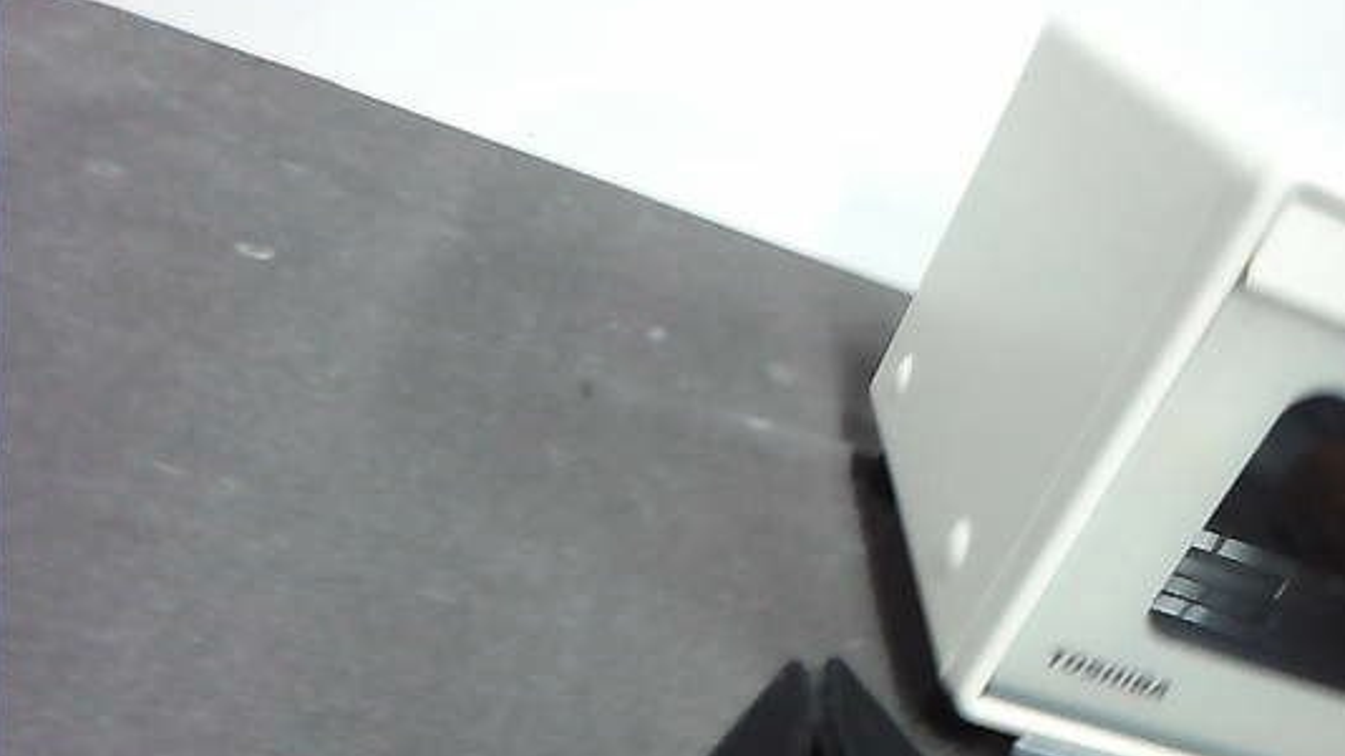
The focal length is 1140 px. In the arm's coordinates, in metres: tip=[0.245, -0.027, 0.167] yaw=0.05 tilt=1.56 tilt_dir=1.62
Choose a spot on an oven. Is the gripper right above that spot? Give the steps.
Oven: at (1202, 492)
Spot straight below the gripper: below the picture
Gap right in the picture ≈ 0.121 m
Gap up in the picture ≈ 0.182 m
Picture right, in the arm's axes = (cos(yaw), sin(yaw)) = (cos(0.05), sin(0.05)) = (0.999, 0.050)
Picture up, in the arm's axes = (-sin(yaw), cos(yaw)) = (-0.050, 0.999)
Move = gap right × picture right + gap up × picture up = 0.121 × (0.999, 0.050) + 0.182 × (-0.050, 0.999) = (0.112, 0.188) m
Goal = tip + move = (0.245, -0.027) + (0.112, 0.188) = (0.357, 0.161) m
Length of the move = √(0.112² + 0.188²) = 0.219 m
Lined up (within 0.02 m)? 0.219 ≥ 0.02, so no
